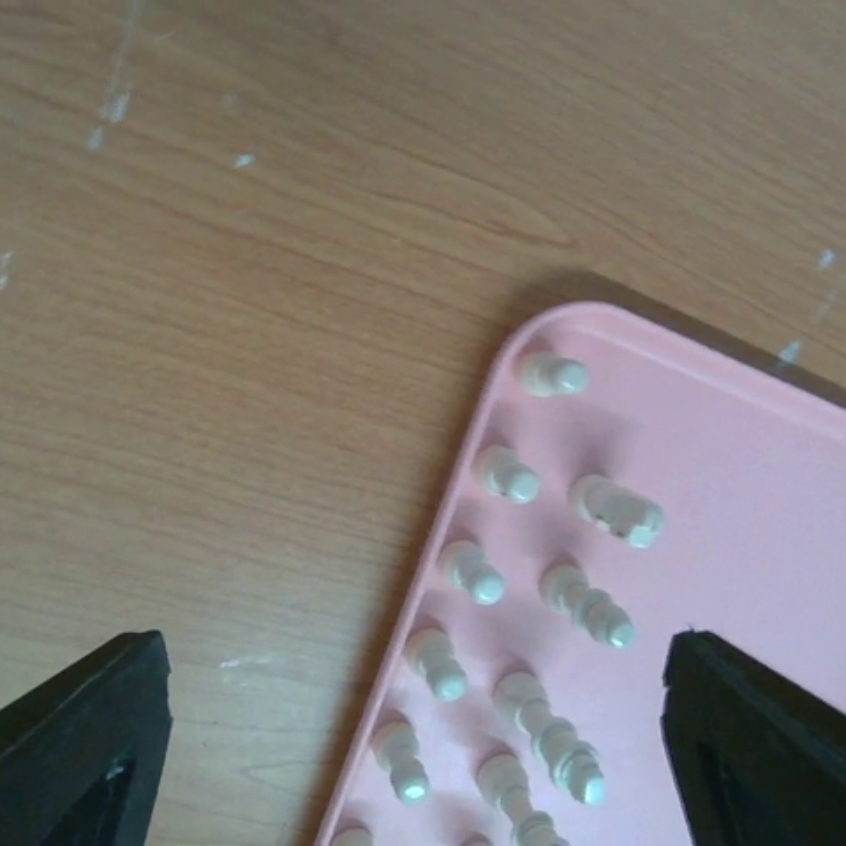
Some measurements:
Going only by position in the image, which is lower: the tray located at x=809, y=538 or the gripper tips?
The gripper tips
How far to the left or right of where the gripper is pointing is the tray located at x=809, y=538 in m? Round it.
Right by 0.16 m
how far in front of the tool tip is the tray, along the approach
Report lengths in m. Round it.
Approximately 0.16 m
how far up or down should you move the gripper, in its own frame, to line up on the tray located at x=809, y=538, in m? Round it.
Down by 0.08 m
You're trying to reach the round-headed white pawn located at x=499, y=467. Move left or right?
Right
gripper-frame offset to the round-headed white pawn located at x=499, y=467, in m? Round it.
Right by 0.03 m, down by 0.03 m, forward by 0.12 m
